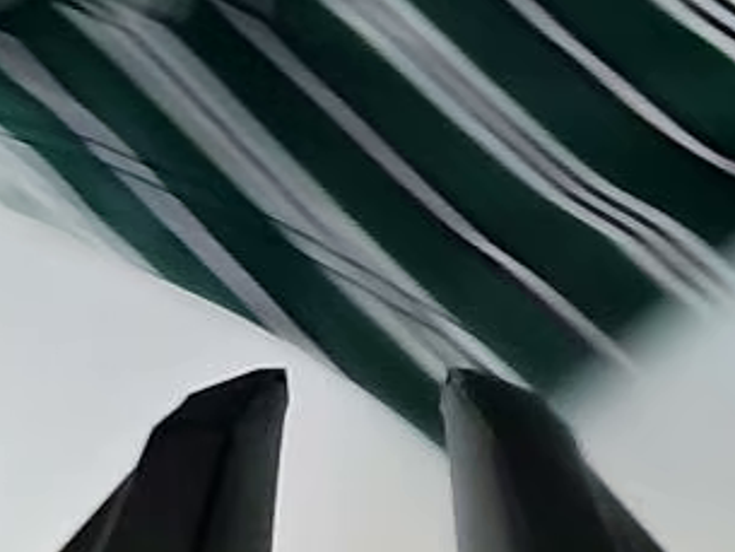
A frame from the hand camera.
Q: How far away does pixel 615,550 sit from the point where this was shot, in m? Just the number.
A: 0.06
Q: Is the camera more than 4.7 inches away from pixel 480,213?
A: yes
